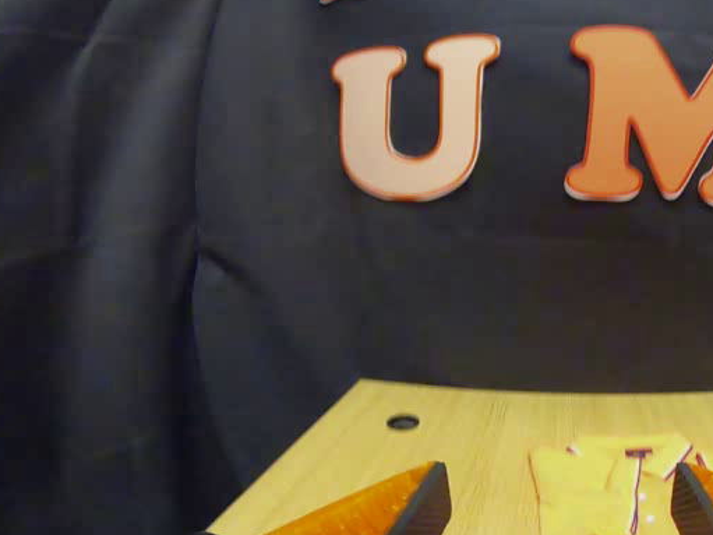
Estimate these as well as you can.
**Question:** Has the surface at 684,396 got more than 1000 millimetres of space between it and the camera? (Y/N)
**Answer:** N.

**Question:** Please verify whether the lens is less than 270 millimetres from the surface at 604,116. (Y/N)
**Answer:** N.

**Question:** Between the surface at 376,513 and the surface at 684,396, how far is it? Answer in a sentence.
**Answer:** My estimate is 640 millimetres.

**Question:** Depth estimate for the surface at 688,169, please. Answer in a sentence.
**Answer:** The camera is 473 millimetres from the surface at 688,169.

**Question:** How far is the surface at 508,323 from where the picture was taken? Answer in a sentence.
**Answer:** It's 658 millimetres away.

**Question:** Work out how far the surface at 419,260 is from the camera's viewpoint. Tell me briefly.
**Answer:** 710 millimetres, roughly.

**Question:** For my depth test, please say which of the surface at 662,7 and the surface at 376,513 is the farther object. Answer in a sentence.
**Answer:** The surface at 662,7 sits farther back.

